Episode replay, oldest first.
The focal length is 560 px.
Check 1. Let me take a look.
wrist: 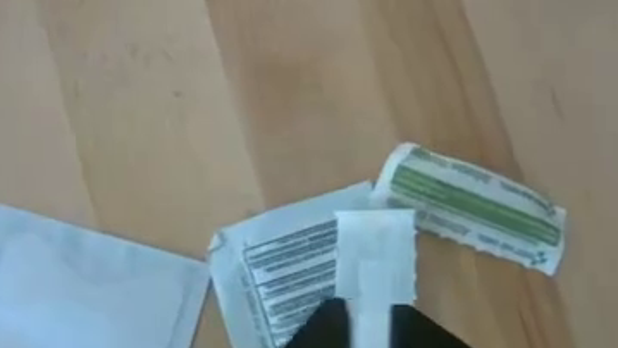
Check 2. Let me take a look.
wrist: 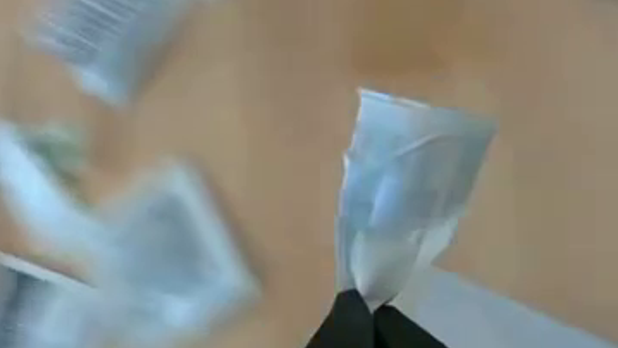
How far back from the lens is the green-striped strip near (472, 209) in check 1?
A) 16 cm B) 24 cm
A
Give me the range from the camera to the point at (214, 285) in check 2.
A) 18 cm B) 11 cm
A
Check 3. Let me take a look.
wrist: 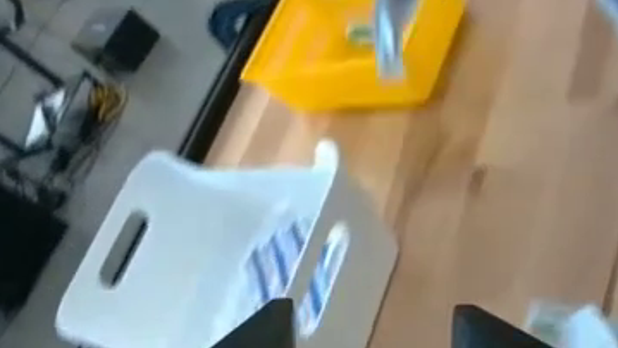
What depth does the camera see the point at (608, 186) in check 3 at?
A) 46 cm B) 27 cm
B
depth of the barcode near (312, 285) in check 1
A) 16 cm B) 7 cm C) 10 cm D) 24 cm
A
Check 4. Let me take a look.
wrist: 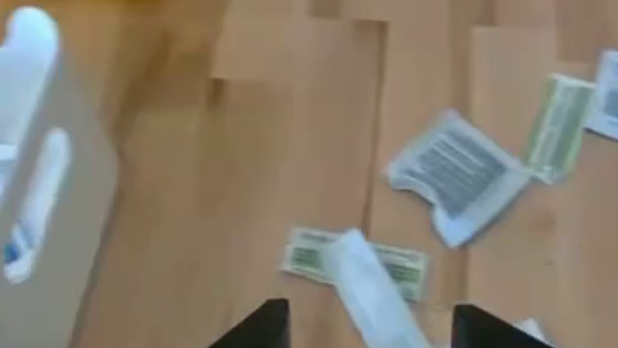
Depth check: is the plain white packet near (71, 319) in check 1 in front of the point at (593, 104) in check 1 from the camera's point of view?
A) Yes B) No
A
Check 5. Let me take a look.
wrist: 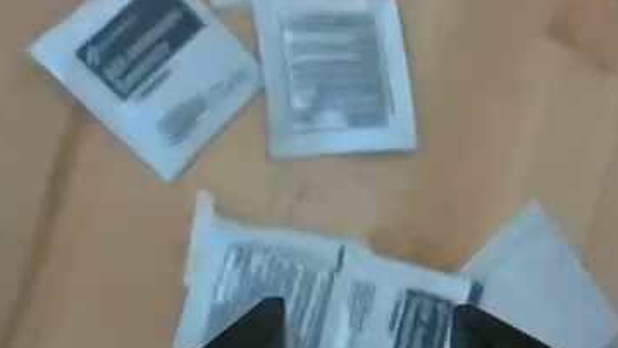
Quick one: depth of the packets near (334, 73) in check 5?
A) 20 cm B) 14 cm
A
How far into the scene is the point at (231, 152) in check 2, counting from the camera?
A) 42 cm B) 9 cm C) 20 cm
C
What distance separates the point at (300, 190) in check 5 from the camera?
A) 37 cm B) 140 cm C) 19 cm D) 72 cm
C
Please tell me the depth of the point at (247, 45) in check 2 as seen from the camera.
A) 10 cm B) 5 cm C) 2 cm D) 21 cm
D
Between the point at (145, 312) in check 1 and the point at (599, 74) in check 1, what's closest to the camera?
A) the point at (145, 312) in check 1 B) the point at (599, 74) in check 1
A
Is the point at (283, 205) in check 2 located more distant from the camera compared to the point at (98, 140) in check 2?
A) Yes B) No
B
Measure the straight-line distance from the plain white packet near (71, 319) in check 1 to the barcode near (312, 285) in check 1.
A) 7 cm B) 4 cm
A
